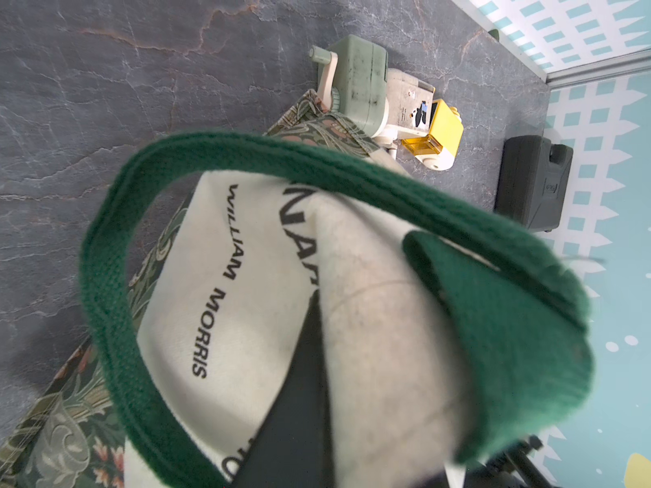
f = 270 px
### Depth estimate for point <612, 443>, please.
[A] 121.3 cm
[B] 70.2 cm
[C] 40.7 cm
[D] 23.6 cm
[B] 70.2 cm

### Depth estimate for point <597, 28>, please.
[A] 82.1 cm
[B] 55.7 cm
[B] 55.7 cm

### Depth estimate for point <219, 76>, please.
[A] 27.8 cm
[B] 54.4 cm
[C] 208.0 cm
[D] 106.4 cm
[A] 27.8 cm

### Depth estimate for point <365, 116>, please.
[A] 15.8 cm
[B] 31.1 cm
[B] 31.1 cm

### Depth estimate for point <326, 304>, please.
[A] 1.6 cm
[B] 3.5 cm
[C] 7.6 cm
[C] 7.6 cm

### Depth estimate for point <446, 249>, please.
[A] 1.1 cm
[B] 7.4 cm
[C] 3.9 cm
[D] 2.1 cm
[B] 7.4 cm

